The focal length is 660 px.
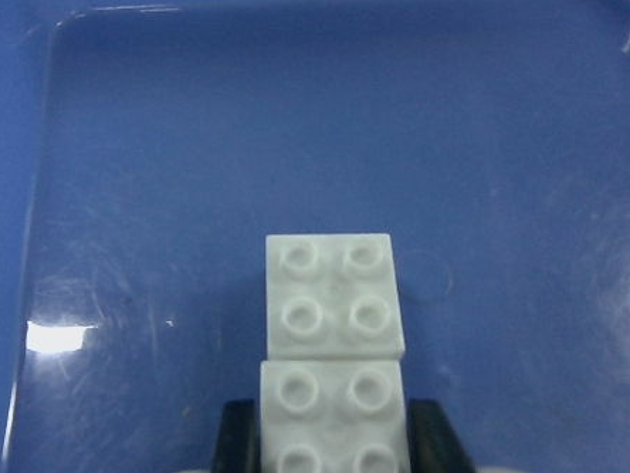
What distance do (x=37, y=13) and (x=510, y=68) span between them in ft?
0.54

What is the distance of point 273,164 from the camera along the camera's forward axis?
0.670 feet

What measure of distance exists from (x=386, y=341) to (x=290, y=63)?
11.2 centimetres

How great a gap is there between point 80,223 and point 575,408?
0.14 m

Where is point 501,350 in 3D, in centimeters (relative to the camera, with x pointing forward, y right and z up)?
(18.0, 4.9, -3.0)

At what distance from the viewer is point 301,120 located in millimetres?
214

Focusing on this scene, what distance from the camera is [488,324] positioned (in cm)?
18.3

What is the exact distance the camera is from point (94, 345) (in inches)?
6.77

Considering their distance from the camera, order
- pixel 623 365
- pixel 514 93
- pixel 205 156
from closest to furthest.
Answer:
pixel 623 365, pixel 205 156, pixel 514 93

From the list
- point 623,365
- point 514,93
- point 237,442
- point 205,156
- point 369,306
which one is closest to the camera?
point 237,442

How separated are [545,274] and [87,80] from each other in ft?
0.52

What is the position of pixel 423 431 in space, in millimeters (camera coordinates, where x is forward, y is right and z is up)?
(144, 23, -41)

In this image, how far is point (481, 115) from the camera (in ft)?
0.72

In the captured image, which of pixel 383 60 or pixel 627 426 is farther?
pixel 383 60

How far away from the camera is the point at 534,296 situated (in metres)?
0.19

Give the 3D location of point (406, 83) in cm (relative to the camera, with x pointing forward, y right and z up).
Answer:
(22.4, 3.1, 5.2)

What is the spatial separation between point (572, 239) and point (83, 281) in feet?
0.46

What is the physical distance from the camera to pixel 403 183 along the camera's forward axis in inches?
8.02

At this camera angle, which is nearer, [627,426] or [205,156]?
[627,426]

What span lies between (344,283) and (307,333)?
1.7cm

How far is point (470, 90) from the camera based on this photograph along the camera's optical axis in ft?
0.74

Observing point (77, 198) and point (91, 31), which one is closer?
point (77, 198)

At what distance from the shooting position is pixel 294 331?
154 mm
